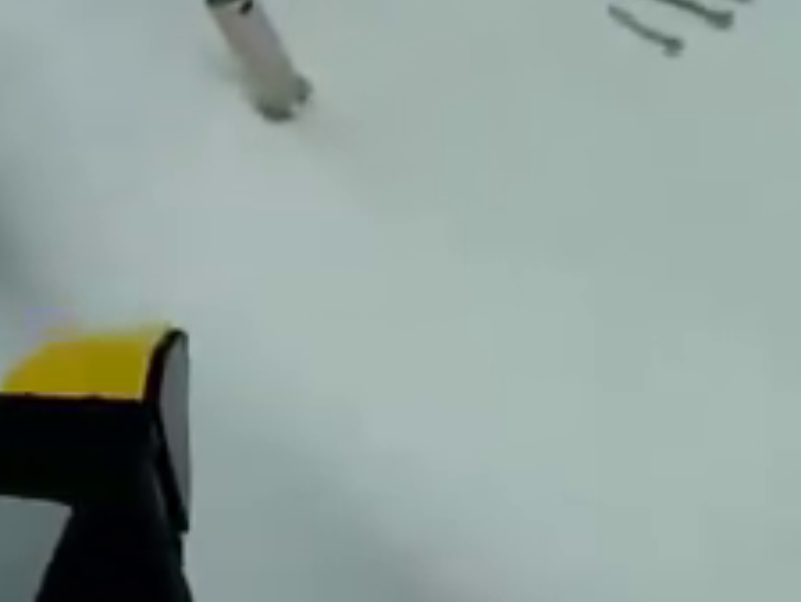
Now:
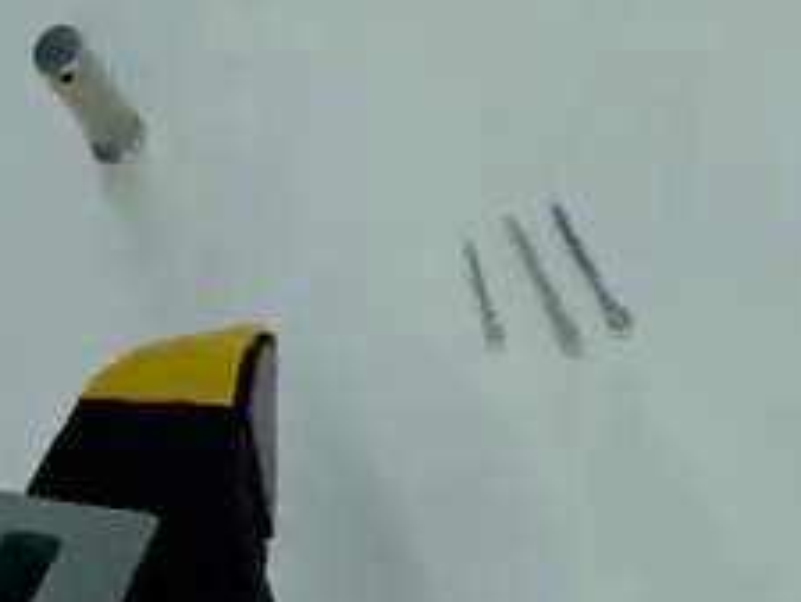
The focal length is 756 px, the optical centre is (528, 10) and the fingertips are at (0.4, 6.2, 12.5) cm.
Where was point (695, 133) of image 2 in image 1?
out of view
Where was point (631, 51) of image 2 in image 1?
out of view
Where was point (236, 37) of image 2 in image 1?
out of view
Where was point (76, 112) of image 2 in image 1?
[245, 76]
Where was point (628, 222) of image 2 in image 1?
out of view
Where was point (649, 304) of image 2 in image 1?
out of view
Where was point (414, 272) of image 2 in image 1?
[583, 39]
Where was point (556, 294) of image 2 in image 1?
[687, 0]
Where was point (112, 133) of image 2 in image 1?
[279, 92]
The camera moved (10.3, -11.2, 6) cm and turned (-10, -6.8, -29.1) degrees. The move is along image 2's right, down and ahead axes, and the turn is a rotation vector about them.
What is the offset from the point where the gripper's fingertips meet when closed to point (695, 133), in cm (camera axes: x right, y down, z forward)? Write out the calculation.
Match in image 1: out of view, so can't triangulate
Depth by eye ≈ 29.5 cm
Right of the camera ≈ 6.7 cm
Down from the camera ≈ 4.9 cm
From the fingertips = (right, down, depth) - fingertips = (6.7, 4.9, 29.5) - (0.4, 6.2, 12.5) = (6.3, -1.3, 17.0) cm
Between the fingers? no
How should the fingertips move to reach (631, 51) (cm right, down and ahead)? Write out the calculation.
Match in image 1: out of view, so can't triangulate
Depth by eye ≈ 31.6 cm
Right of the camera = (x - centre x) · depth / focal length = (631 - 528) · 31.6 / 756 = 4.3 cm
Down from the camera = (y - centre y) · depth / focal length = (51 - 10) · 31.6 / 756 = 1.7 cm
From the fingertips = (right, down, depth) - fingertips = (4.3, 1.7, 31.6) - (0.4, 6.2, 12.5) = (3.9, -4.5, 19.1) cm
Between the fingers? no
